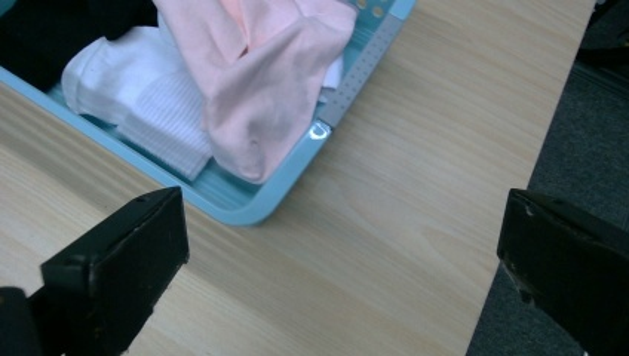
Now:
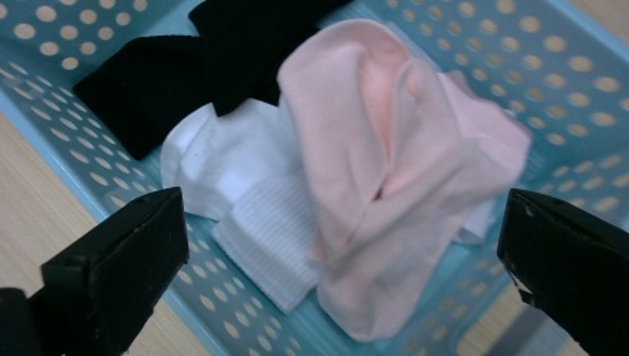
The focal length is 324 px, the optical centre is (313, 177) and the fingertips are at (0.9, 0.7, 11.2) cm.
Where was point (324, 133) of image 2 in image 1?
[185, 12]
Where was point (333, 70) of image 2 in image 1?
out of view
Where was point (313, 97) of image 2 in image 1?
out of view
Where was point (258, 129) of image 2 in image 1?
[147, 48]
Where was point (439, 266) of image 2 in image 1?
[313, 121]
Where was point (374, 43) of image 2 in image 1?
out of view
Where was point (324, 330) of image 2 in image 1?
[225, 189]
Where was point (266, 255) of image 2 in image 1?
[166, 136]
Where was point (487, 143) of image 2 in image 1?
[324, 18]
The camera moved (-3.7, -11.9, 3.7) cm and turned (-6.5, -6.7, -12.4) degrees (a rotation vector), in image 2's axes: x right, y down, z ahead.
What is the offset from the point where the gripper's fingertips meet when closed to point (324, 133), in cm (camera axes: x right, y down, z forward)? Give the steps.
Same point in image 1: (185, 12)
Lens distortion: small
Corrected for the turn = (185, 12) rotated by (6.5, 6.7, 12.4) degrees = (263, -52)
Shift in y = -52 − 133 = -185 px
Pixels from centre = -52 − 177 = -229 px
Depth = (focal length × move down − pixels from centre × move ahead) ÷ shift = (324 × (-11.9) − (-229) × 3.7) ÷ (-185) = (-3855.6 − (-847.3)) ÷ (-185) = -3008.3 ÷ (-185) = 16.3 cm
Right of the camera = (x − centre x) × depth ÷ focal length = (324 − 313) × 16.3 ÷ 324 = 0.6 cm
Down from the camera = (y − centre y) × depth ÷ focal length = (133 − 177) × 16.3 ÷ 324 = -2.2 cm
From the fingertips = (right, down, depth) − fingertips = (0.6, -2.2, 16.3) − (0.9, 0.7, 11.2) = (-0.3, -2.9, 5.1) cm
Is that point where the fingertips would close? no
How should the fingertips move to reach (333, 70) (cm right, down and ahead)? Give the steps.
Same point in image 1: out of view, so can't triangulate
Depth ≈ 16.9 cm
Right of the camera = (x − centre x) × depth ÷ focal length = (333 − 313) × 16.9 ÷ 324 = 1.0 cm
Down from the camera = (y − centre y) × depth ÷ focal length = (70 − 177) × 16.9 ÷ 324 = -5.6 cm
From the fingertips = (right, down, depth) − fingertips = (1.0, -5.6, 16.9) − (0.9, 0.7, 11.2) = (0.1, -6.3, 5.7) cm
Is that point where the fingertips would close? no
